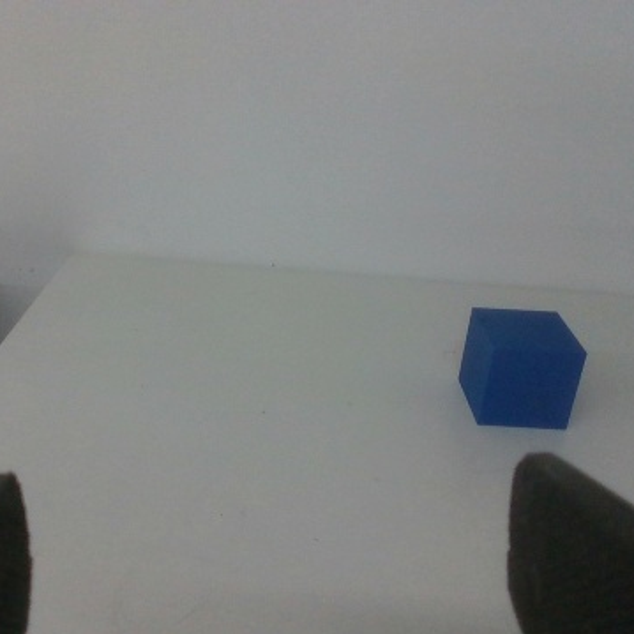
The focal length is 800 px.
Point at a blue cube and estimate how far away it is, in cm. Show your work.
Position in the image: (523, 352)
Edge pixels: (462, 365), (580, 371)
Size in pixels = √((580 − 462)² + (371 − 365)²) = 118 px
Actual size ≈ 6.8 cm
Distance = focal length × actual size ÷ size in pixels = 800 × 6.8 ÷ 118 = 46.1 cm
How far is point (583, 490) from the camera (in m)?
0.101
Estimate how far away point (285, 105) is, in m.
0.597
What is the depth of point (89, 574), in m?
0.349
